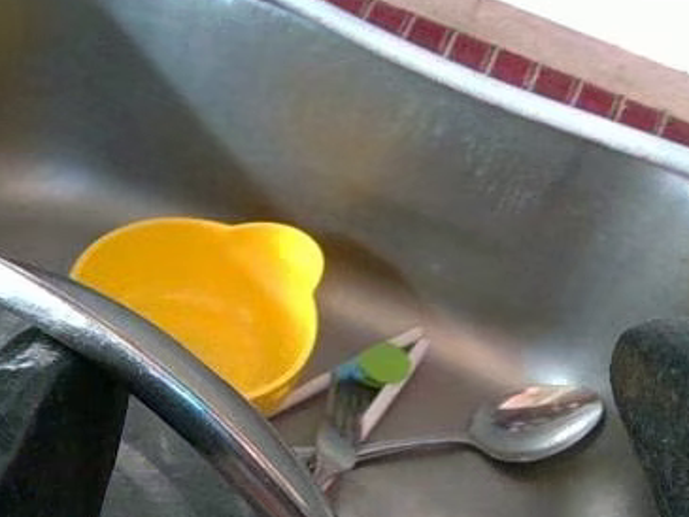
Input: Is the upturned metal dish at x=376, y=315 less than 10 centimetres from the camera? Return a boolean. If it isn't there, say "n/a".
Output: n/a
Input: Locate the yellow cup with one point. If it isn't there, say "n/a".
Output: x=206, y=295
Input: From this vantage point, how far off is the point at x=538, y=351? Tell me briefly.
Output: 36.9 centimetres, roughly.
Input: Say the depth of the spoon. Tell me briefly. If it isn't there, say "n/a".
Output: The camera is 35.3 centimetres from the spoon.
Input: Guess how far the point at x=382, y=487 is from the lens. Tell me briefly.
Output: Somewhere near 32.6 centimetres.
